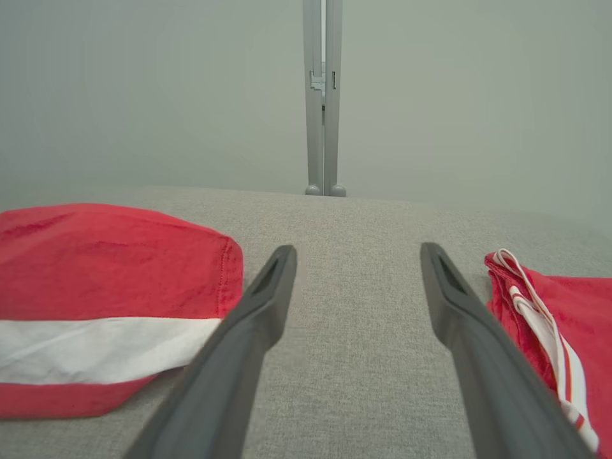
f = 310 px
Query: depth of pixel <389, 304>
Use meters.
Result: 0.261
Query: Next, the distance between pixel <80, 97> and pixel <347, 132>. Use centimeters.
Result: 59.5
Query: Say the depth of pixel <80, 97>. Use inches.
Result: 28.7
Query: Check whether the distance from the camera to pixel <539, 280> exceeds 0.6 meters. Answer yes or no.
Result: no
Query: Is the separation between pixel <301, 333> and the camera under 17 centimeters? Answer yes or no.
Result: no
